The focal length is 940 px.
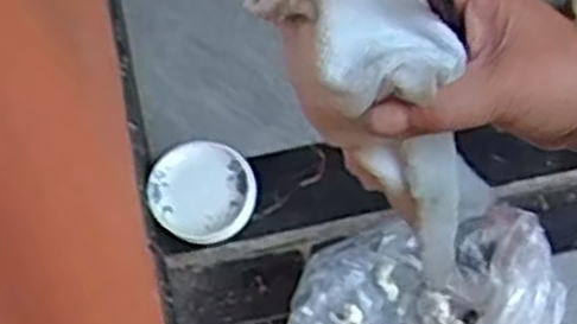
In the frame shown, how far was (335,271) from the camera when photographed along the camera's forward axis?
146.5cm

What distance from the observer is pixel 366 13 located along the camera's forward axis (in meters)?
0.355

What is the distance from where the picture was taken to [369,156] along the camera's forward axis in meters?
0.385

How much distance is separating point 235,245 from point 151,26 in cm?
42.5

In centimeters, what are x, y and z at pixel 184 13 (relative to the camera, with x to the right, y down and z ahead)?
(-18.5, -26.5, 169.7)

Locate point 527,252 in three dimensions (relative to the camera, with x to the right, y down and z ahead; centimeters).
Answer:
(35.6, 13.4, 139.6)

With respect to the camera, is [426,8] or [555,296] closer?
[426,8]

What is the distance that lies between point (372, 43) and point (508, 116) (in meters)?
0.059

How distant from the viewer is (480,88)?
351 mm

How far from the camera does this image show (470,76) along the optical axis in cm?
35.0

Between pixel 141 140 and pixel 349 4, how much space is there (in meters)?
1.283

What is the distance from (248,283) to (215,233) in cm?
10.7

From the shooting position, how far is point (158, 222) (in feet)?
4.885

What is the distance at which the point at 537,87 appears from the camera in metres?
0.360

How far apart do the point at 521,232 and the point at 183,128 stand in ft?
1.976

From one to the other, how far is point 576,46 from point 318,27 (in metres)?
0.105

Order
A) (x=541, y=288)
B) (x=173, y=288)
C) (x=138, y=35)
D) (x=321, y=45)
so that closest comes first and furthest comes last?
(x=321, y=45)
(x=541, y=288)
(x=173, y=288)
(x=138, y=35)

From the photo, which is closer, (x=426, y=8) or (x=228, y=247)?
(x=426, y=8)

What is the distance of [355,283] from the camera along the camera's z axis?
4.819 ft

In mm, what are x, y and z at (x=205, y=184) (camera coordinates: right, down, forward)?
(-133, 36, 1516)

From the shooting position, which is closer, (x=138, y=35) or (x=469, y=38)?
(x=469, y=38)

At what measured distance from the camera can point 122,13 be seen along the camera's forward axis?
5.515ft

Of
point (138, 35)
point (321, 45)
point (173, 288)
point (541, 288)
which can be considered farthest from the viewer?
point (138, 35)
